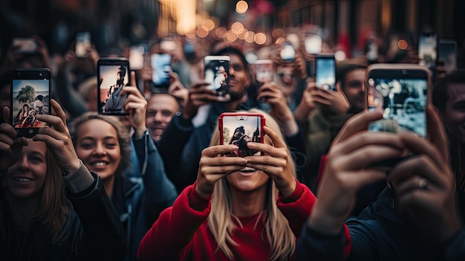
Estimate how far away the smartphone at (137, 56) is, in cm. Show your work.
Edge pixels: (137, 45), (135, 70)
Actual span across the line of sight ~ 29.7 cm
Apparent span = sqrt((137 - 135)**2 + (70 - 45)**2) = 25 px
Focal length ~ 660 px
Depth = focal length * actual span / apparent span = 660 * 29.7 / 25 = 784.1 cm
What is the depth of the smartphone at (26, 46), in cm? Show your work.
Edge pixels: (12, 45), (37, 45)
Actual span across the line of sight ~ 22.6 cm
Apparent span = 37 - 12 = 25 px
Depth = focal length * actual span / apparent span = 660 * 22.6 / 25 = 596.6 cm
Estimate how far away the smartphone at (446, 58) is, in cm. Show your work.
Edge pixels: (447, 39), (447, 73)
Actual span across the line of sight ~ 29.1 cm
Apparent span = 73 - 39 = 34 px
Depth = focal length * actual span / apparent span = 660 * 29.1 / 34 = 564.9 cm
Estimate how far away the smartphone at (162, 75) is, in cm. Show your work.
Edge pixels: (160, 53), (162, 92)
Actual span across the line of sight ~ 33.1 cm
Apparent span = sqrt((162 - 160)**2 + (92 - 53)**2) = 39 px
Depth = focal length * actual span / apparent span = 660 * 33.1 / 39 = 560.2 cm
